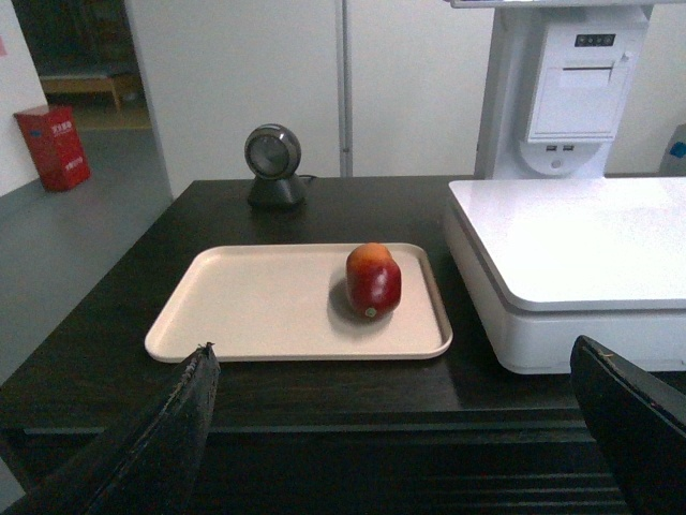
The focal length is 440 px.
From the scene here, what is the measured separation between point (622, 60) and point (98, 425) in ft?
2.299

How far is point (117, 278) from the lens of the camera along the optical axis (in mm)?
546

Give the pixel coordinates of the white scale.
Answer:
(568, 248)

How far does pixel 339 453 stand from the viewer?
362 millimetres

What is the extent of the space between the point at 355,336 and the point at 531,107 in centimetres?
39.1

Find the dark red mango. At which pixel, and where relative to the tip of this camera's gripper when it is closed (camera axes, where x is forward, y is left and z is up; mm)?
[373,282], offset (333, -12, 6)

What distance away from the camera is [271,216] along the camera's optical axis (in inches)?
27.72

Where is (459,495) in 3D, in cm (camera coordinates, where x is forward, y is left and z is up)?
(38.6, -9.6, -20.6)

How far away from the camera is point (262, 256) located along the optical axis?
58.5 cm

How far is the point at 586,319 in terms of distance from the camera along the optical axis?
0.340 m

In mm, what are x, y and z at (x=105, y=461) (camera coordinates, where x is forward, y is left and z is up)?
(66, 38, -30)

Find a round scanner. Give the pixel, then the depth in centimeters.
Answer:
[272, 163], 71.2 centimeters

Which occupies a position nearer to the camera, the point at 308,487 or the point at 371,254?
the point at 308,487

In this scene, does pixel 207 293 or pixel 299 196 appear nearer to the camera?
pixel 207 293

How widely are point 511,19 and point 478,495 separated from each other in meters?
0.565

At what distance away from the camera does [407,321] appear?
0.453 m

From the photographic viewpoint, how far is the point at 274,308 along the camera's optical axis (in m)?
0.479

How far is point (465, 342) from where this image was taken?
1.391 ft

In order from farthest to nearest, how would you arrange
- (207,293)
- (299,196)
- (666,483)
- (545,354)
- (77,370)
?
(299,196) → (207,293) → (77,370) → (545,354) → (666,483)

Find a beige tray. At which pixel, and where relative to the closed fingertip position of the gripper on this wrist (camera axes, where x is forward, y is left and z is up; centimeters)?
(257, 312), offset (37.4, 11.3, -2.8)

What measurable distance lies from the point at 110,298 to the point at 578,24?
653 millimetres
